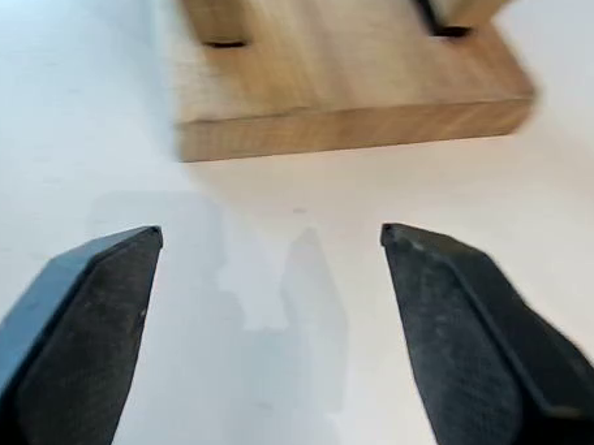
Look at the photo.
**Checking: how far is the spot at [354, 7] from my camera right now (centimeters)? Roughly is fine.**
16 centimeters from the camera.

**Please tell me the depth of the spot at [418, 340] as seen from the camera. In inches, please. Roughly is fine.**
I'd estimate 3 inches.

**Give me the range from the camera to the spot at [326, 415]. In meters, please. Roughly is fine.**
It's roughly 0.12 meters from the lens.

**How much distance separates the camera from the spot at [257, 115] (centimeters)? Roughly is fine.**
Somewhere near 13 centimeters.

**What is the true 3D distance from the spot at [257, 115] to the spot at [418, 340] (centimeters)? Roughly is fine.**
roughly 9 centimeters

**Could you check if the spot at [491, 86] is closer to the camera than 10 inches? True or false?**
true

